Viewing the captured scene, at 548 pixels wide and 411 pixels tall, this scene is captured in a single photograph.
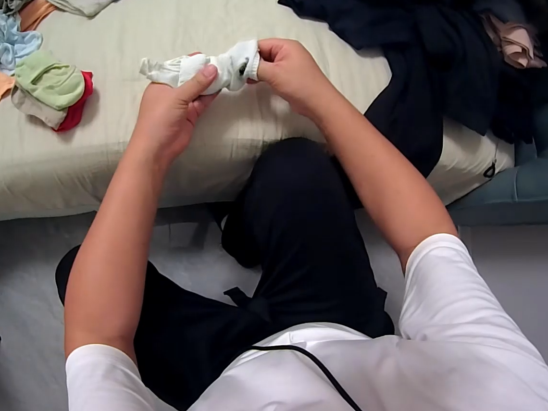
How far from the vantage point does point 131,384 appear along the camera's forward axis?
238 mm

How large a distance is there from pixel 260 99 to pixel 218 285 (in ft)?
1.99

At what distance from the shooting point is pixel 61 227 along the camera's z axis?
0.73 m

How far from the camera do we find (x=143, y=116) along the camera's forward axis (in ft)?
1.08

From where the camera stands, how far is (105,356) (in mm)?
245

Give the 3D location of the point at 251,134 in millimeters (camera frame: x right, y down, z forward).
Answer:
(-35, -108, 440)

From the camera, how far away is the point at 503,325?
18.6 centimetres

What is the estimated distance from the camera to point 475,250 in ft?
2.87

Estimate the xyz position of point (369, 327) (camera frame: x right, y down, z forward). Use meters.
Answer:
(0.163, 0.209, 0.460)

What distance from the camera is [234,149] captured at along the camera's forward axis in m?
0.45

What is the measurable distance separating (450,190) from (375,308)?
391mm

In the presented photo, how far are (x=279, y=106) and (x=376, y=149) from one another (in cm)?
17.4

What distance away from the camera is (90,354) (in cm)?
23.6

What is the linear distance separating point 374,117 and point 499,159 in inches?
14.03

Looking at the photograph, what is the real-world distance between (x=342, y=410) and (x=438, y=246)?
0.22 metres

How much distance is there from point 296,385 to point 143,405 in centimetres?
16.0

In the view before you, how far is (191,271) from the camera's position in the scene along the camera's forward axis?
0.87m

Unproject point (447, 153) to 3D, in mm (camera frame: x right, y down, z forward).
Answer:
(342, -111, 514)
